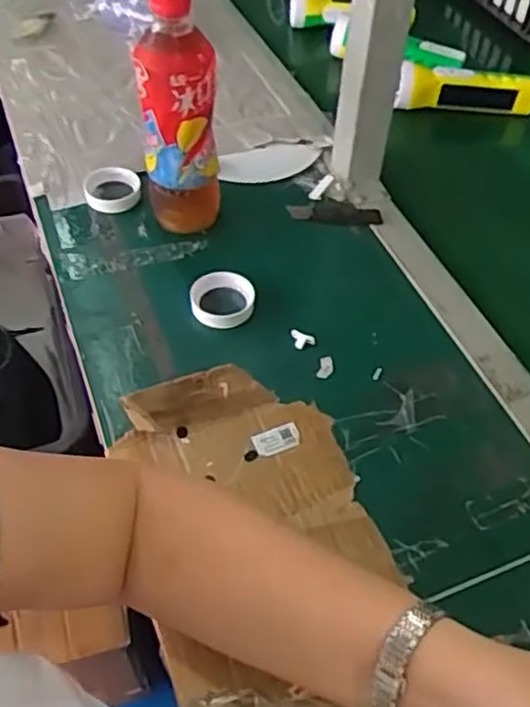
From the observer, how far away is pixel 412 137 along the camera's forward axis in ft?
2.80

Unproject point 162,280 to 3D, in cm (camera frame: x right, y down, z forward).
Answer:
(-9.2, -6.5, 62.8)

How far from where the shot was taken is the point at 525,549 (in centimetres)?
47.4

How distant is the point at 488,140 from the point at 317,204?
0.995 ft

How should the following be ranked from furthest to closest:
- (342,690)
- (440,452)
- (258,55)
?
(258,55), (440,452), (342,690)

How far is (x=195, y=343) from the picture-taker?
0.59 meters

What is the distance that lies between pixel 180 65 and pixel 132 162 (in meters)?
0.20

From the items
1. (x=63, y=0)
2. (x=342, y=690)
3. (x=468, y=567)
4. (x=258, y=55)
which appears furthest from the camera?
(x=63, y=0)

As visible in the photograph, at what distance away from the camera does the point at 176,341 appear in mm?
589

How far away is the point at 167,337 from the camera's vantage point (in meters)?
0.59

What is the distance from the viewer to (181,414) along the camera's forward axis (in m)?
0.53

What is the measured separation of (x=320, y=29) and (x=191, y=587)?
84.6cm

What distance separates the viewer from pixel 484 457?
0.52m

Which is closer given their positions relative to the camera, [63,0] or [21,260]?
[21,260]

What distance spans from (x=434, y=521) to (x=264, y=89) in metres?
0.60

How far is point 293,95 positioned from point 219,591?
26.42 inches

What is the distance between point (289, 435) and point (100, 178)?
13.82 inches

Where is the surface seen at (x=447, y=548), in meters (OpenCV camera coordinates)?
(0.124, 0.132, 0.472)

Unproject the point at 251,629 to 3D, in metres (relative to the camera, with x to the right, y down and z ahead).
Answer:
(-0.007, 0.134, 0.340)

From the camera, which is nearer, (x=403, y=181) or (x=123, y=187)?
(x=123, y=187)

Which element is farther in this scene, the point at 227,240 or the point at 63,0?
the point at 63,0

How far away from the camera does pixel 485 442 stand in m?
0.53

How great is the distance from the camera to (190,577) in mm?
360
